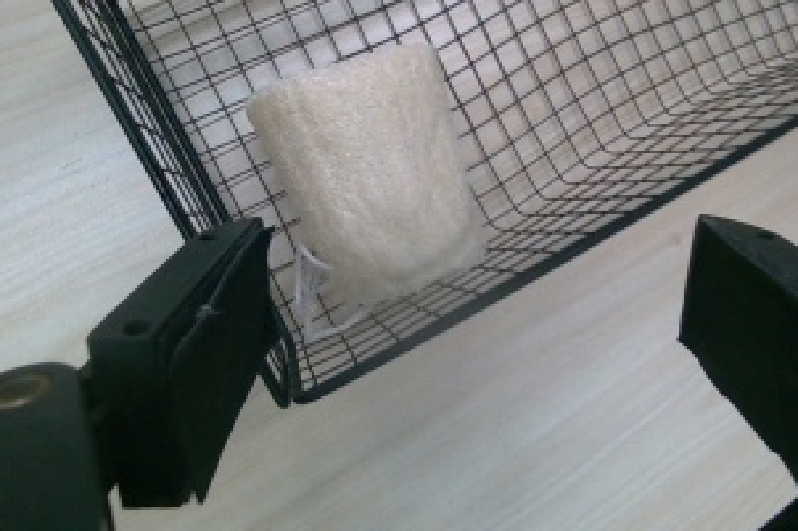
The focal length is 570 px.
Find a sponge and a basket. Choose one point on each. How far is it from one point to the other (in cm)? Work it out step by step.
Sponge: at (355, 128), depth ≈ 17.2 cm
Basket: at (651, 27), depth ≈ 27.1 cm
Difference across the image ≈ 14.4 cm
Depth difference = 27.1 - 17.2 = 9.9 cm
Straight-line distance = sqrt(difference across the image^2 + depth difference^2) = sqrt(14.4^2 + 9.9^2) = 17.5 cm
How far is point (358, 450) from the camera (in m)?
0.23
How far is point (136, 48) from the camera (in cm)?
21.2
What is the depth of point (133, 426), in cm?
6.5
